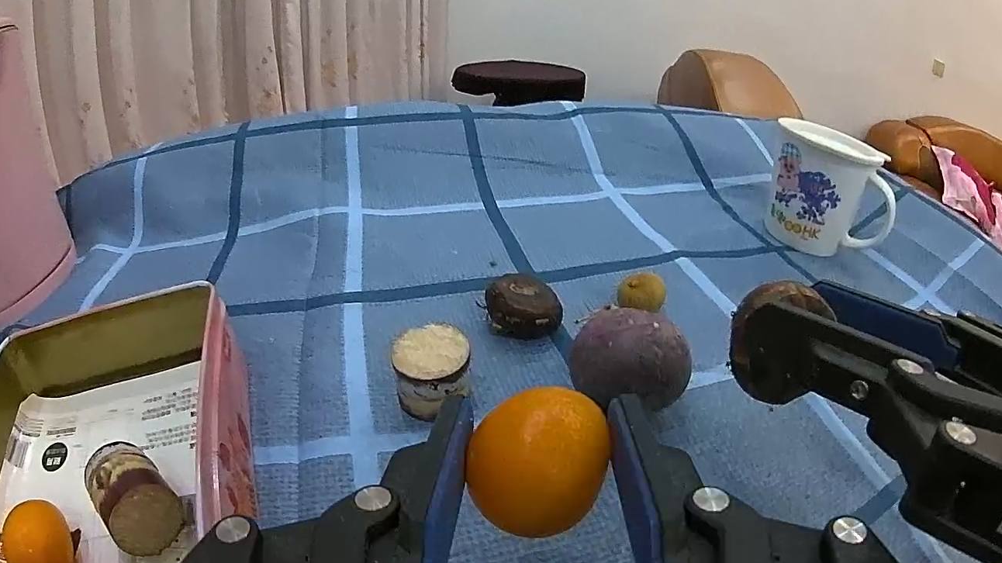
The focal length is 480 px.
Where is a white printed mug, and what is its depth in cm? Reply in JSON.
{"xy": [819, 198], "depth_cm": 32.2}
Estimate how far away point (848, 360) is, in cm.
9.5
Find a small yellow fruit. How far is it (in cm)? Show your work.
Position in the image: (640, 292)
Opposite edges: (618, 286), (666, 295)
Apparent size = √((666 - 618)² + (295 - 286)²) = 49 px
Real size ≈ 2.7 cm
Depth = focal length × real size / apparent size = 480 × 2.7 / 49 = 26.4 cm
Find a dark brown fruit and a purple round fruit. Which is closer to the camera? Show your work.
Dark brown fruit: at (524, 306), depth ≈ 23.0 cm
Purple round fruit: at (631, 358), depth ≈ 17.5 cm
Comparison: 17.5 < 23.0
Closer to the camera: purple round fruit
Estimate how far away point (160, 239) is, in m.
0.300
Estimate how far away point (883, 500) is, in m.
0.155
